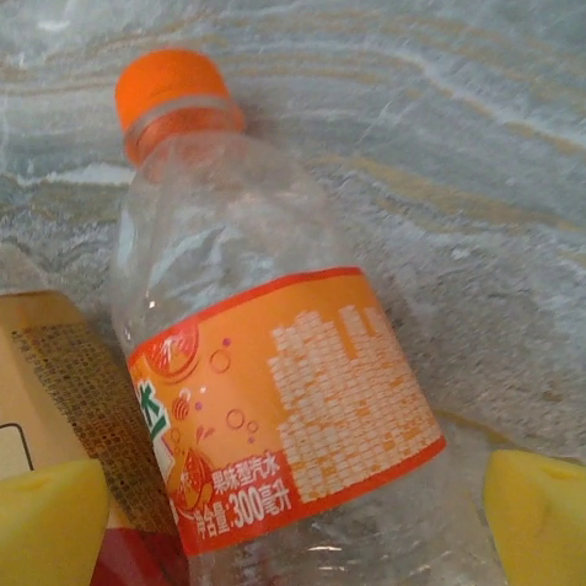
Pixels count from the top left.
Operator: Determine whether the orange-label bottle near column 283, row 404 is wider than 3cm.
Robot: yes
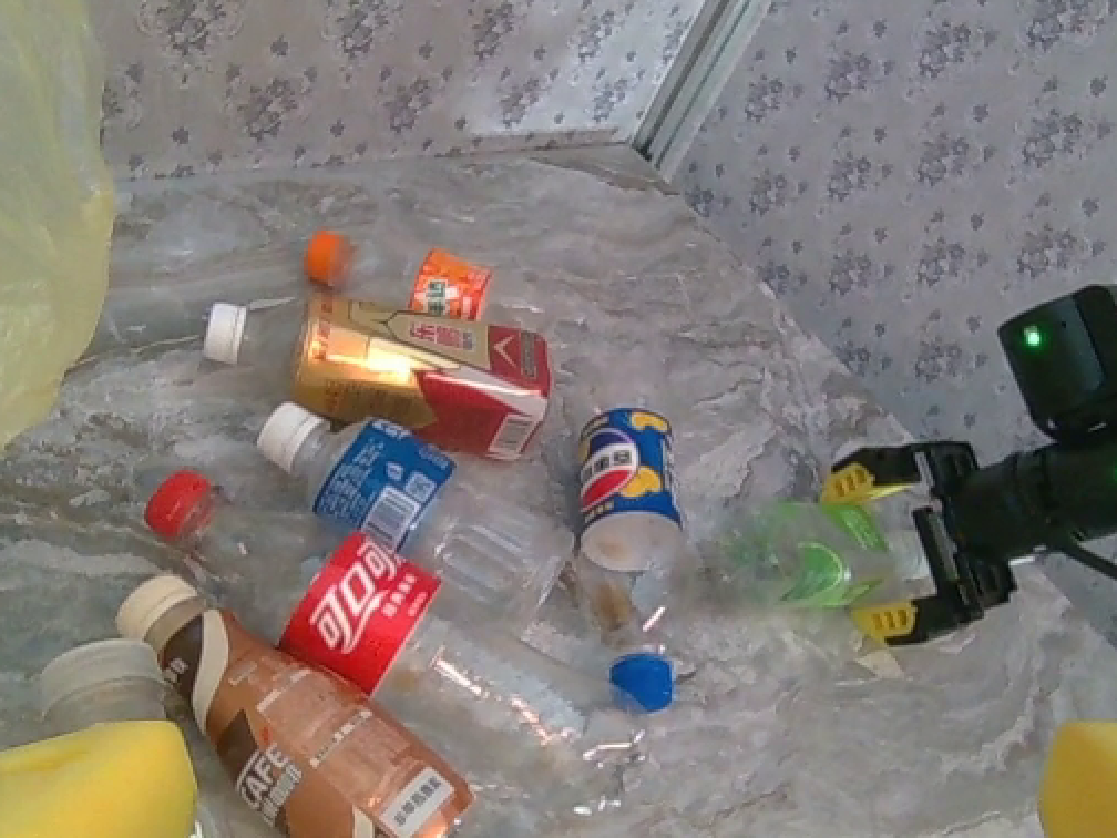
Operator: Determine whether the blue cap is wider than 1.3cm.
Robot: yes
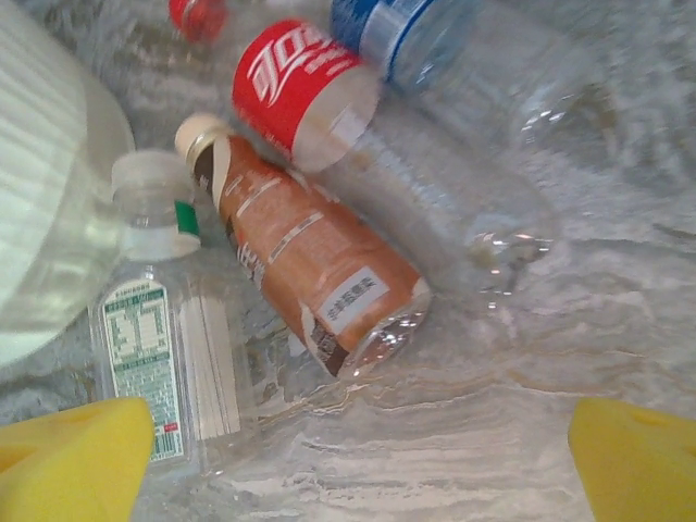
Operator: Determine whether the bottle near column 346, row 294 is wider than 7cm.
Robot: no
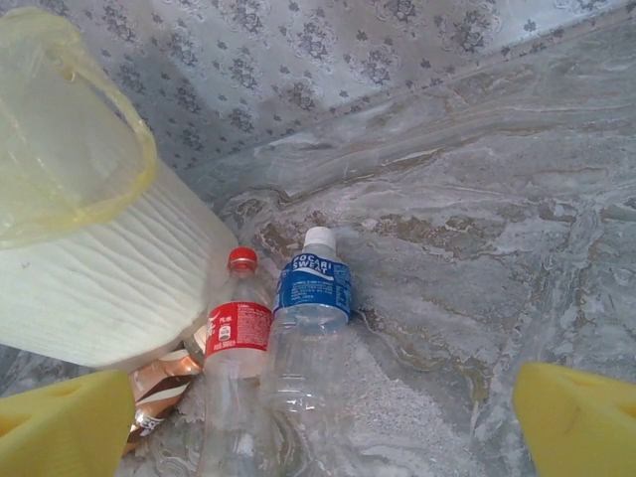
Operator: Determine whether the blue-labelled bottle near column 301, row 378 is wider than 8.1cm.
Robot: no
